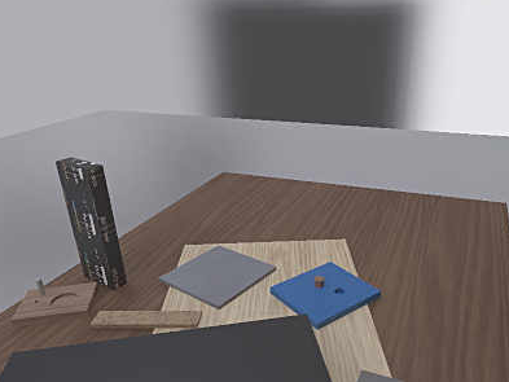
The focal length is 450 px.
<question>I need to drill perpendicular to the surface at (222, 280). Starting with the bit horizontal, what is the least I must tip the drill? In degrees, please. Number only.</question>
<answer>90</answer>
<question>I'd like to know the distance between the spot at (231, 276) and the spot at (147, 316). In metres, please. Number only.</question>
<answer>0.11</answer>
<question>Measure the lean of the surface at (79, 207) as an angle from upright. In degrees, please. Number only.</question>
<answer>0</answer>
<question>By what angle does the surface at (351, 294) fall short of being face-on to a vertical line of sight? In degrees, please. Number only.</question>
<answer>1</answer>
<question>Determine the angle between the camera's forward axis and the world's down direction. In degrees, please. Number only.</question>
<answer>69</answer>
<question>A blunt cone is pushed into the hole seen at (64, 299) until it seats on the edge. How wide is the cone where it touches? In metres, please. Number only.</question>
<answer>0.03</answer>
